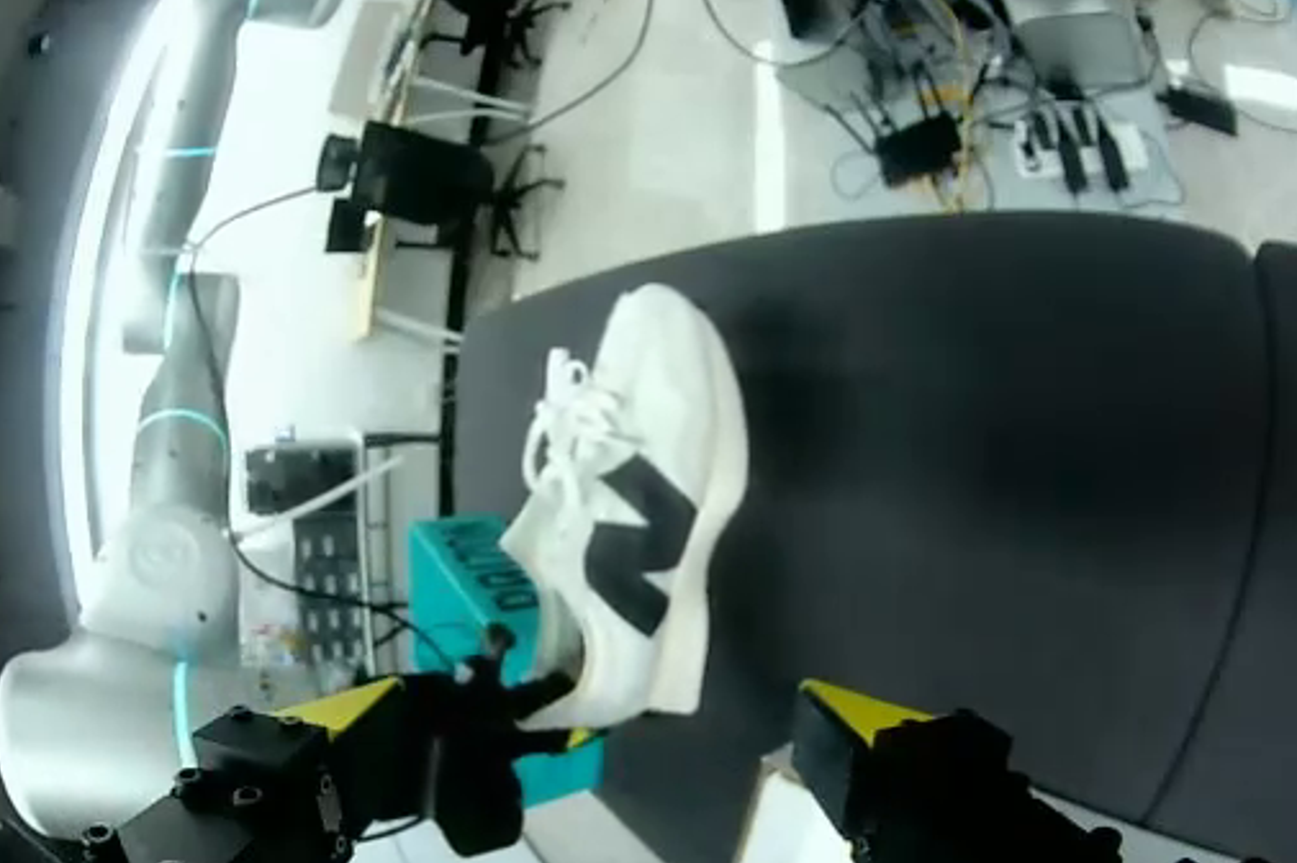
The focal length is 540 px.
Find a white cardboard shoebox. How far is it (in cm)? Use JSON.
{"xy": [794, 861], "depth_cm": 38.1}
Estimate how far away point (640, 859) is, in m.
1.89
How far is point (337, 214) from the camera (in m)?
2.46
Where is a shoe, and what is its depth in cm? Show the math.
Position in the image: (635, 450)
Edge pixels: (530, 493), (720, 534)
Apparent size = √((720 − 530)² + (534 − 493)²) = 194 px
True size ≈ 11.7 cm
Depth = focal length × true size ÷ apparent size = 540 × 11.7 ÷ 194 = 32.6 cm
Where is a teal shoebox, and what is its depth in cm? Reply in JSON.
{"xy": [468, 586], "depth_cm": 64.3}
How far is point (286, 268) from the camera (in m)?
2.57
